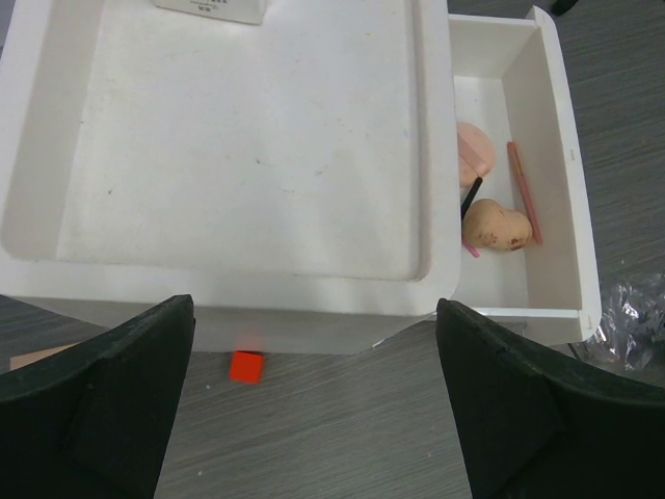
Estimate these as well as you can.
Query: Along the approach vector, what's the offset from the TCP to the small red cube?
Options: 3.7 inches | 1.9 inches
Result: 3.7 inches
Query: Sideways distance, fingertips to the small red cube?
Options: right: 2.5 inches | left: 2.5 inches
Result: left: 2.5 inches
